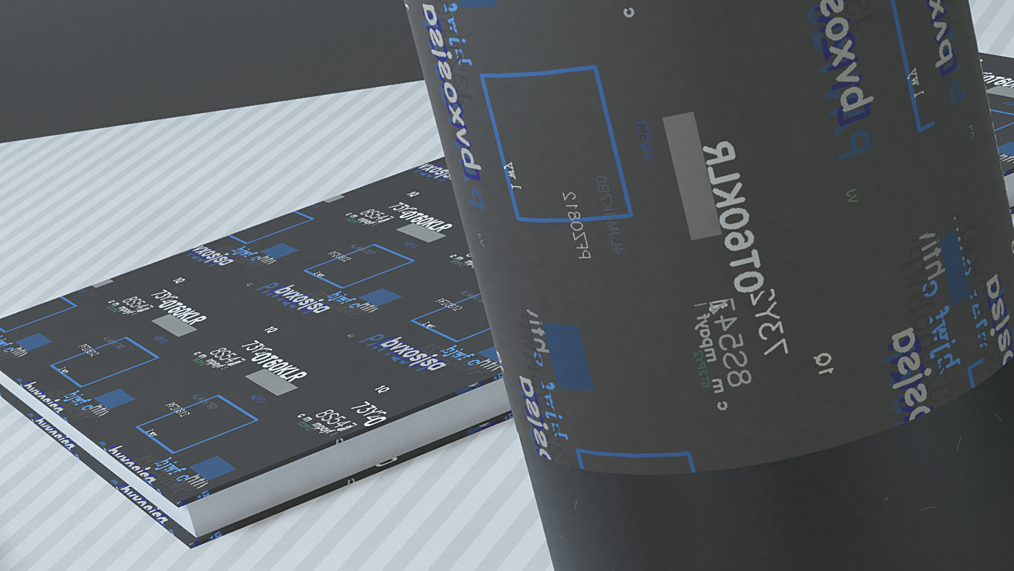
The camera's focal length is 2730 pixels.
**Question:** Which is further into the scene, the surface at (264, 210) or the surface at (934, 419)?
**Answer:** surface at (264, 210)

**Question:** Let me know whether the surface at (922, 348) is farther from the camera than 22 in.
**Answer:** No

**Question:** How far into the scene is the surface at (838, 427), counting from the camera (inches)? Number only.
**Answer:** 14.2

